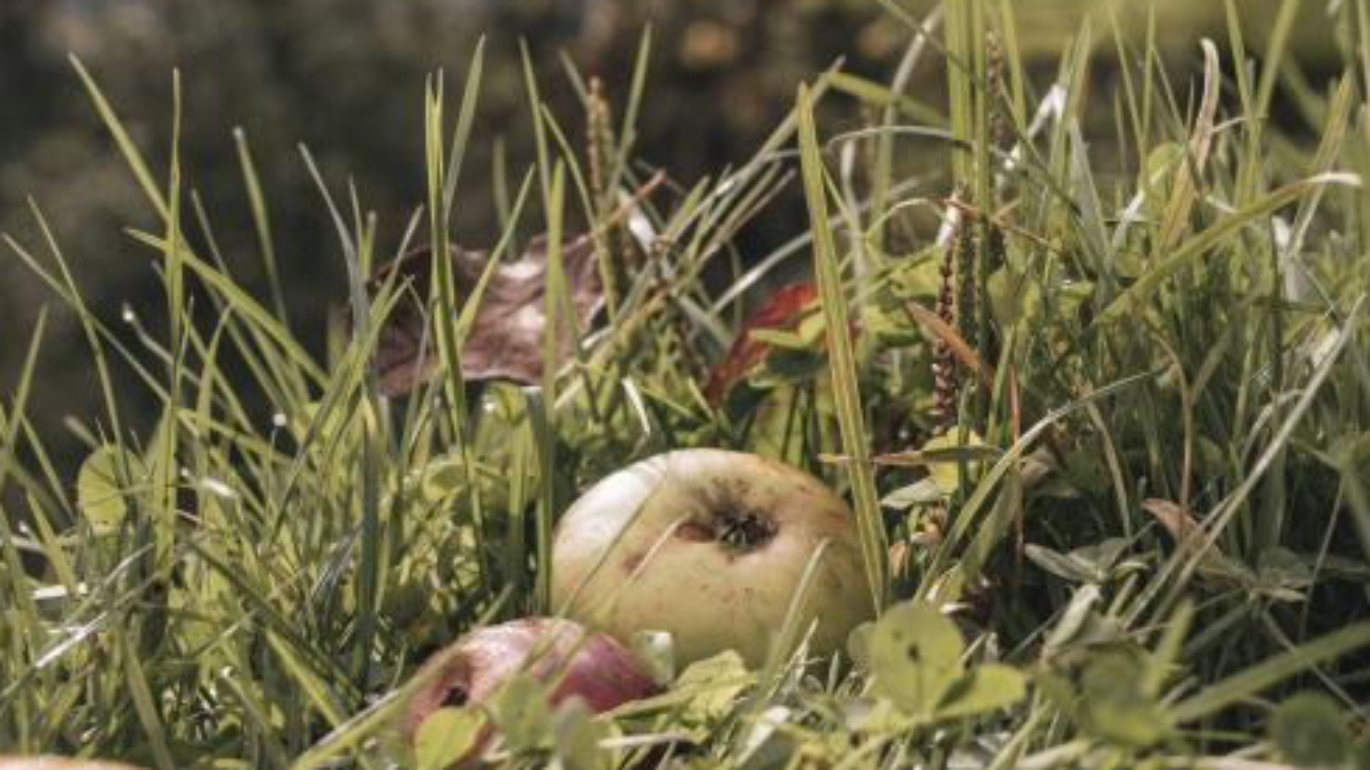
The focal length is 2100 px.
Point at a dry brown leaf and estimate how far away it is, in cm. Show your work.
Location: (494, 315)
Edges: (371, 348), (603, 289)
Apparent size = sqrt((603 - 371)^2 + (348 - 289)^2) = 239 px
Actual size: about 5.3 cm
Depth = focal length * actual size / apparent size = 2100 * 5.3 / 239 = 46.6 cm
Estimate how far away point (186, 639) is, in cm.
37.2
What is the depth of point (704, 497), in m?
0.388
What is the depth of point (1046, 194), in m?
0.393
